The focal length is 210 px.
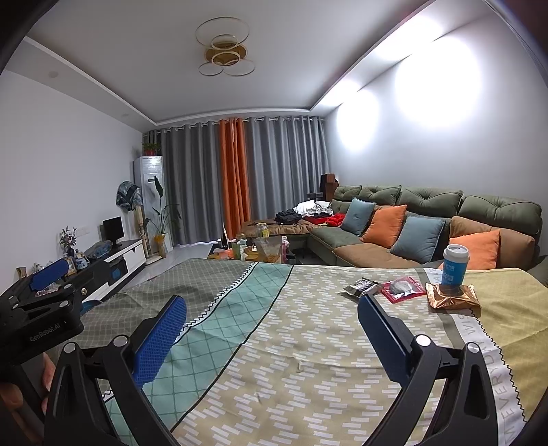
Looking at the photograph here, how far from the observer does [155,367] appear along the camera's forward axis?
67 mm

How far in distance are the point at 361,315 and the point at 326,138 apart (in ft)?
13.96

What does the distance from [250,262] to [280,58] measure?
2.38 meters

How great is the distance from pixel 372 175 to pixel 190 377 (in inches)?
114.05

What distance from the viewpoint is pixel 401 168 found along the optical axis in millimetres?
1887

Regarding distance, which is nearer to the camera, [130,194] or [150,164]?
[130,194]

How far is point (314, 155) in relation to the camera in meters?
3.76

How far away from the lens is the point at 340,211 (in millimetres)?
2729

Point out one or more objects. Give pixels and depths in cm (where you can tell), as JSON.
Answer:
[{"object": "cluttered low table", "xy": [260, 245], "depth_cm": 125.7}, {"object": "desk", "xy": [308, 360], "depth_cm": 20.3}, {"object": "green sofa", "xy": [428, 206], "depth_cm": 128.8}, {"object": "dark wrapper", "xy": [360, 286], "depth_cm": 33.5}, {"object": "red wrapper", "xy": [402, 289], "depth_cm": 31.2}, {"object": "copper foil packet", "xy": [452, 297]}]

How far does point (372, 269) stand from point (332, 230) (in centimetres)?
192.4

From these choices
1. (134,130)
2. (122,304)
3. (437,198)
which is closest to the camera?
(122,304)

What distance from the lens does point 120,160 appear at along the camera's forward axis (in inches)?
100.80

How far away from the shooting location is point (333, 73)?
203.2 cm

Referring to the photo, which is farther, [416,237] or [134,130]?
[134,130]

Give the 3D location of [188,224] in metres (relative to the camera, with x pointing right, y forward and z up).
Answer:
(-1.513, 3.690, 0.240)

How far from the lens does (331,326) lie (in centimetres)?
26.1

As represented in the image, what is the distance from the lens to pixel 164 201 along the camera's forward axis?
131.08 inches

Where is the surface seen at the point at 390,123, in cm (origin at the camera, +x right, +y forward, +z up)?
(140.1, 188.8, 131.8)
